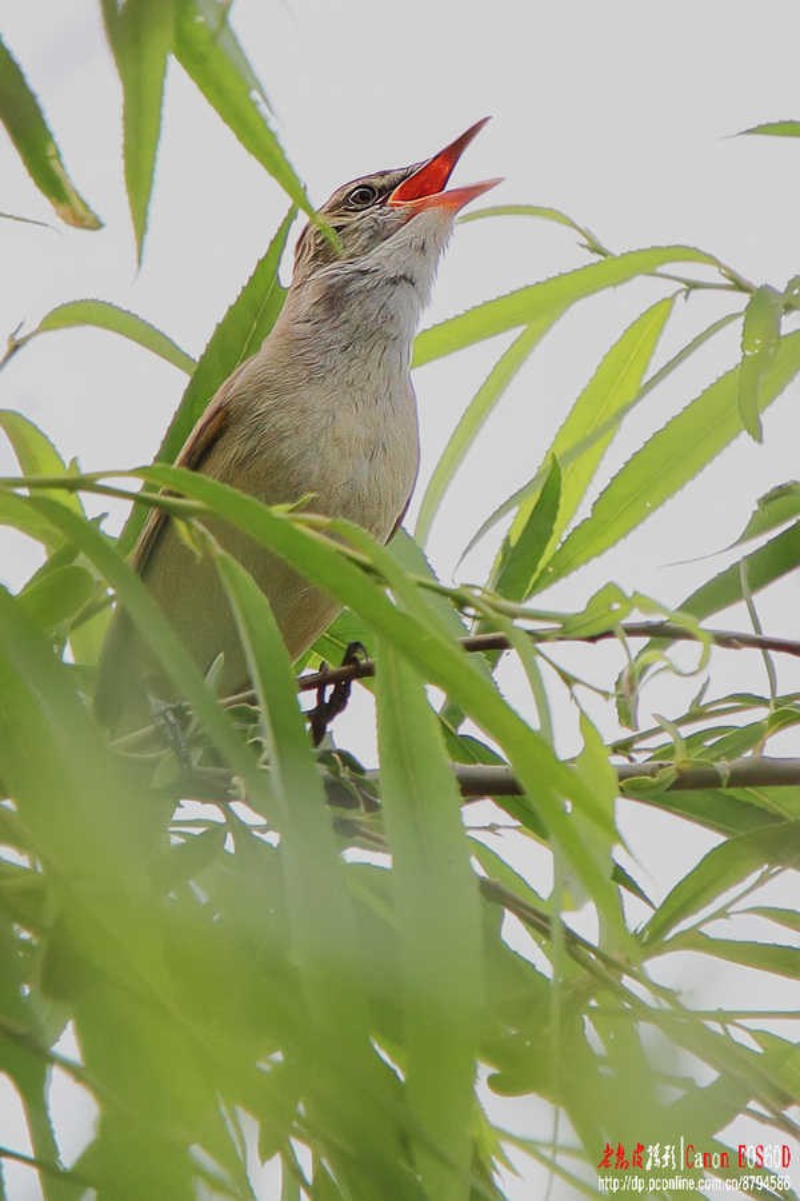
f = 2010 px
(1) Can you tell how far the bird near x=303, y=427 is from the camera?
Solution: 449 mm.
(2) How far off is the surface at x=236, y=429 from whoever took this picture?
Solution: 460 mm.
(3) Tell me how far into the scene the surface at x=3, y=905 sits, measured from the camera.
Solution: 284 mm.
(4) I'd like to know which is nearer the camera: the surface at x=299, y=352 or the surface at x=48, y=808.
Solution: The surface at x=48, y=808.
